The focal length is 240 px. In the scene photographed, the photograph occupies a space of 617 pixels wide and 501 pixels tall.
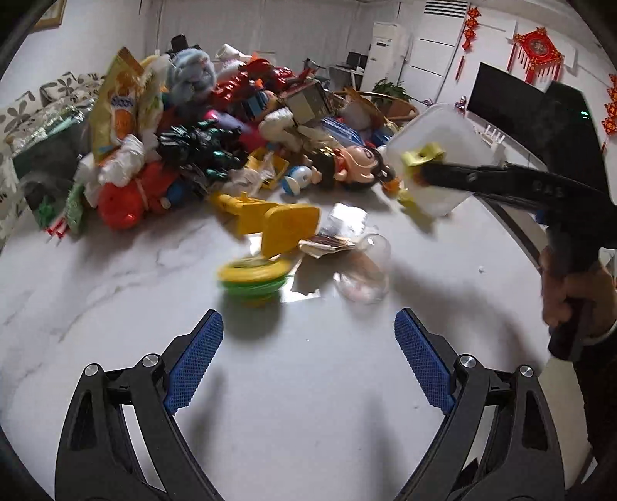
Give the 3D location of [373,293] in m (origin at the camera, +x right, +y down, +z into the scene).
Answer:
(0.050, 0.034, 0.183)

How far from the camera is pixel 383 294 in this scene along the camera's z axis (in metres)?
0.184

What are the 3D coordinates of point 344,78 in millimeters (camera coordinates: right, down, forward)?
(619, -3129, 3472)

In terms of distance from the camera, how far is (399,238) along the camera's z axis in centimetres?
23.6

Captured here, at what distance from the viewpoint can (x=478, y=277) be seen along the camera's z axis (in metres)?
0.219

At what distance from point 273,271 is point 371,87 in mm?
3992

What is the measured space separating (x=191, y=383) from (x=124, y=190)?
0.559 feet

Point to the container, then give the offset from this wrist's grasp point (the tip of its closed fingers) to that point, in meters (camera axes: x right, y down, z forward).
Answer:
(455,135), offset (0.112, -0.123, 0.012)

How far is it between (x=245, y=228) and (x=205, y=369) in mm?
126

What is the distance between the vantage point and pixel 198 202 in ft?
0.718

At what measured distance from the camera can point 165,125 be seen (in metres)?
0.179

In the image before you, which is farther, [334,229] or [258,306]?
[334,229]

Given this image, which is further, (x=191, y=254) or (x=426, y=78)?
(x=426, y=78)

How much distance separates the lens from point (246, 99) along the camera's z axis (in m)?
0.246

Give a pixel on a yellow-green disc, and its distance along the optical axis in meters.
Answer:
(251, 278), 0.130 meters

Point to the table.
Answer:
[309,405]

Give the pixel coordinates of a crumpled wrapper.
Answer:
[332, 241]

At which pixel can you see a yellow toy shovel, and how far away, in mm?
(270, 220), 147 mm

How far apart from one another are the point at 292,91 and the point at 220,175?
0.467 feet

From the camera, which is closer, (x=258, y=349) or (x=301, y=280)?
(x=258, y=349)

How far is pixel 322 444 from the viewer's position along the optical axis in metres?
0.102

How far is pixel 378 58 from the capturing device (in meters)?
2.694

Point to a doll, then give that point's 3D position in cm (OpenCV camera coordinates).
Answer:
(347,166), at (4.1, -9.4, 25.2)
